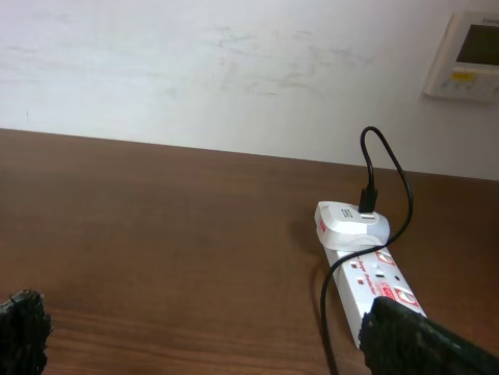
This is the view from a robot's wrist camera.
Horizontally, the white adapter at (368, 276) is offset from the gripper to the right.
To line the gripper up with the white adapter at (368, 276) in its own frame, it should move 153 millimetres to the right and 143 millimetres down.
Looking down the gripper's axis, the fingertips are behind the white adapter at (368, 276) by 189 millimetres.
